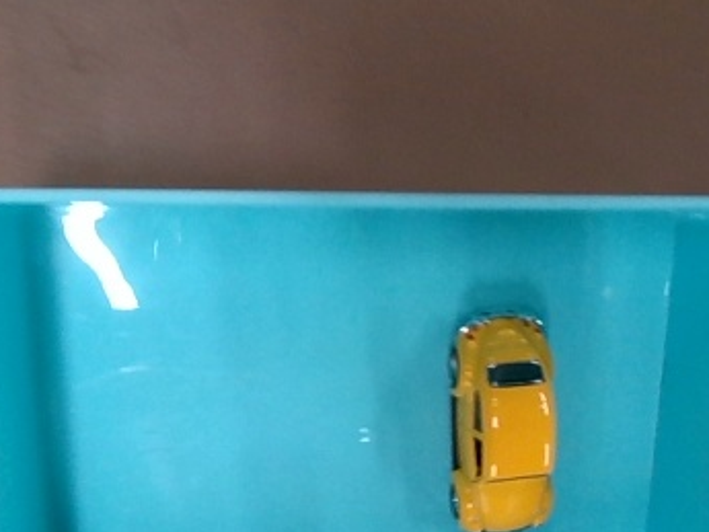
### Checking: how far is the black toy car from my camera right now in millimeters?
No black toy car in this image.

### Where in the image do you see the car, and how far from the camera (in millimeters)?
x=504, y=450, 331mm

